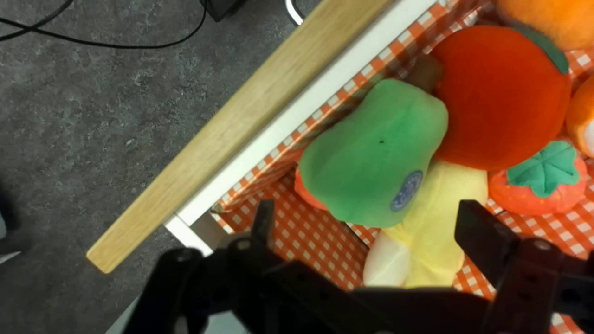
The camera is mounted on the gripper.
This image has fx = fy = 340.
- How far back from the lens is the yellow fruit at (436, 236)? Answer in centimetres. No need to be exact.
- In this image, the depth of the yellow fruit at (436, 236) is roughly 22 cm.
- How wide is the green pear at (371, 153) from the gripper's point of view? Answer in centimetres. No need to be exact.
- The real width of the green pear at (371, 153) is roughly 5 cm.
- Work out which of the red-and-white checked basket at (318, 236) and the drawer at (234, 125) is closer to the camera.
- Between the red-and-white checked basket at (318, 236) and the drawer at (234, 125), the one more in the foreground is the drawer.
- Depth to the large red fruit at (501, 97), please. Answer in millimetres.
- The distance between the lens and the large red fruit at (501, 97) is 169 mm.
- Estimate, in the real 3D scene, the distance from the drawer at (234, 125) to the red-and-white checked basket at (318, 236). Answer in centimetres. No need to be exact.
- Measured point to point, the drawer at (234, 125) and the red-and-white checked basket at (318, 236) are 13 cm apart.
